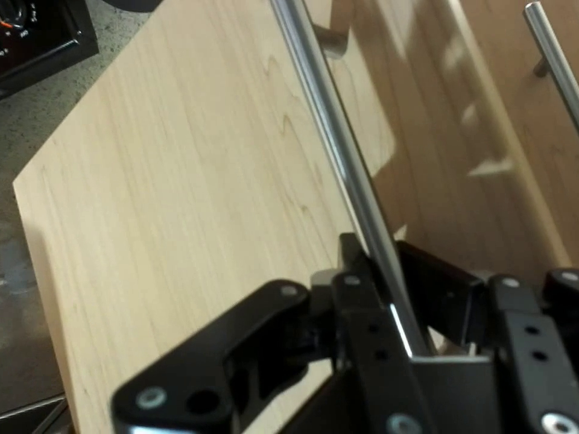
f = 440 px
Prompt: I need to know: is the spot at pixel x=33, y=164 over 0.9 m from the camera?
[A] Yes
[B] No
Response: [B]

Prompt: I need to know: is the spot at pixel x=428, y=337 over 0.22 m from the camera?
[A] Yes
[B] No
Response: [B]

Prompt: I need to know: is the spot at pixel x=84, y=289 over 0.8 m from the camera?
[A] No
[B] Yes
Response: [A]

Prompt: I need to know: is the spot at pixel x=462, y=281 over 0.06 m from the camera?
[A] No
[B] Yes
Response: [B]

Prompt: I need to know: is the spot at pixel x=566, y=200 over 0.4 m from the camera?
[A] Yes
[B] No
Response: [B]

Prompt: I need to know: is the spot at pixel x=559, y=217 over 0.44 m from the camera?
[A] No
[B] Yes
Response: [A]

